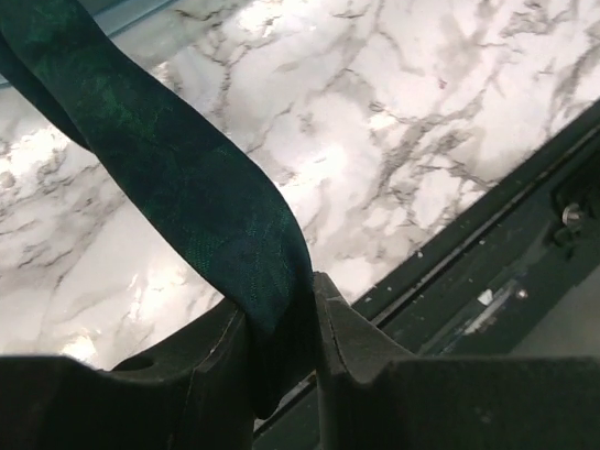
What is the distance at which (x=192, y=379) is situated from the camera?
6.2 centimetres

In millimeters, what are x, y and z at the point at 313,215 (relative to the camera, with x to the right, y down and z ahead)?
(10, -7, 327)

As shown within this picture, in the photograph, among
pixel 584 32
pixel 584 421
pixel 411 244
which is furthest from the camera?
pixel 584 32

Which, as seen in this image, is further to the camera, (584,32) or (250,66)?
(584,32)

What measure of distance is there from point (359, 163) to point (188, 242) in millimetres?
242

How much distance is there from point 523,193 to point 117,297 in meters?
0.371

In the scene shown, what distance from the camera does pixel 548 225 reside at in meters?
0.433

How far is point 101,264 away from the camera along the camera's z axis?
0.272 metres

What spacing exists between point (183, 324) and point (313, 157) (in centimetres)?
15.1

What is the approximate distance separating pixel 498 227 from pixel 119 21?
357 mm

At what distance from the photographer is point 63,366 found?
0.036 m

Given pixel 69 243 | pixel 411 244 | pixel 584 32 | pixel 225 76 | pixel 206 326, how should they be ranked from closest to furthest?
pixel 206 326, pixel 69 243, pixel 225 76, pixel 411 244, pixel 584 32

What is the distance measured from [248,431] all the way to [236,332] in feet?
0.116

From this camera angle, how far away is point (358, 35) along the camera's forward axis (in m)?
0.324

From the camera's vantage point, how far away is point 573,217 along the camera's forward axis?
1.426ft

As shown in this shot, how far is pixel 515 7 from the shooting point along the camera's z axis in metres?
0.382

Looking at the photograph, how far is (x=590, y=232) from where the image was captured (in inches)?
17.75

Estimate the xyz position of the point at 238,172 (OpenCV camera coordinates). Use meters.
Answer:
(-0.018, -0.015, 0.126)

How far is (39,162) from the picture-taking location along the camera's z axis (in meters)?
0.252

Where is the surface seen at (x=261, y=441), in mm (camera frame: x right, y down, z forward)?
(-30, 168, 333)

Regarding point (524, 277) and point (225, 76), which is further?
point (524, 277)

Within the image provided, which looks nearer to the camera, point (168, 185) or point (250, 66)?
point (168, 185)

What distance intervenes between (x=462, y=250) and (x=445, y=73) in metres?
0.157
